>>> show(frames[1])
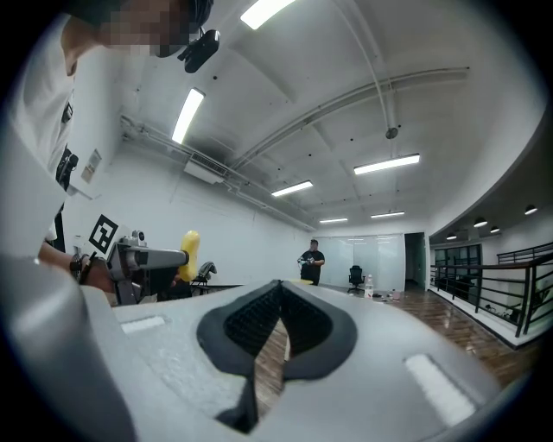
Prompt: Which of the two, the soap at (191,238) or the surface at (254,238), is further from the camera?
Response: The surface at (254,238)

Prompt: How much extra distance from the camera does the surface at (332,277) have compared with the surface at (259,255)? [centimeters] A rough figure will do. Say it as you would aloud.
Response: One hundred ten centimetres

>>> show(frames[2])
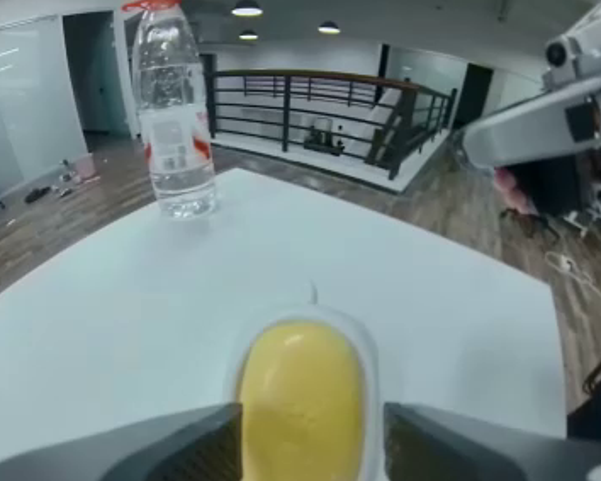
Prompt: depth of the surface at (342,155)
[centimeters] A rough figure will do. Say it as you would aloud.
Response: Two hundred ninety-six centimetres

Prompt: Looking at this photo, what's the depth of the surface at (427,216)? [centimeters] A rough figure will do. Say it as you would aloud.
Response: Two hundred eight centimetres

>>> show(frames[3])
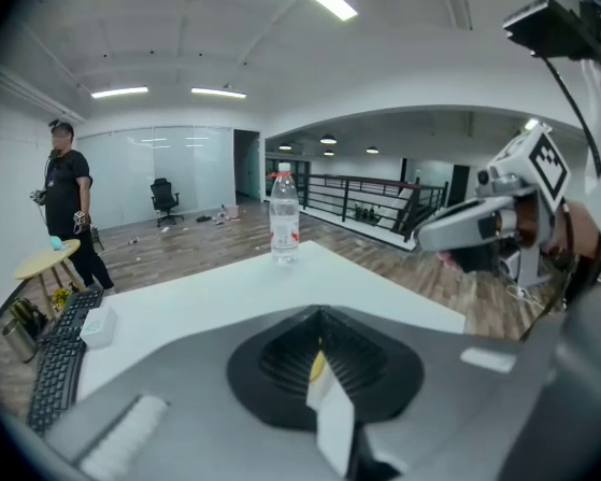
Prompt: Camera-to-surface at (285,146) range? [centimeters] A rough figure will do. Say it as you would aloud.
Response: Five hundred sixty-two centimetres

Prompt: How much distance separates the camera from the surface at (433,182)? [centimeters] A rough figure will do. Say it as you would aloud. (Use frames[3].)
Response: Six hundred forty-four centimetres

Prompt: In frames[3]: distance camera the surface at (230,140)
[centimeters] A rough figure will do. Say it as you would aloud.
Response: Four hundred eight centimetres

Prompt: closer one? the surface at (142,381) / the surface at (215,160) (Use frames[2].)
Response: The surface at (142,381)

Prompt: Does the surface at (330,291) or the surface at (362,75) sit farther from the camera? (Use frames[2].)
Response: The surface at (362,75)

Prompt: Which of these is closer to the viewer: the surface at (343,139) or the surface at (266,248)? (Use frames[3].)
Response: The surface at (266,248)

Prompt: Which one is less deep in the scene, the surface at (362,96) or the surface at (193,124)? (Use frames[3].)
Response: The surface at (362,96)

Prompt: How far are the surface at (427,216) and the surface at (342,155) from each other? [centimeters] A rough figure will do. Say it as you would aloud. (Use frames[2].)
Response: One hundred thirty-two centimetres

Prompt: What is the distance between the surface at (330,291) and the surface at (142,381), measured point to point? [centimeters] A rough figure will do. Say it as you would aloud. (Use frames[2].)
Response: Nineteen centimetres

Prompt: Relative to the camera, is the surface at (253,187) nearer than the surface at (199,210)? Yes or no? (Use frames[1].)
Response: No

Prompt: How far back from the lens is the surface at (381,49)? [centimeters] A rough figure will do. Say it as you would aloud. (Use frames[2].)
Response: Six hundred ninety-six centimetres

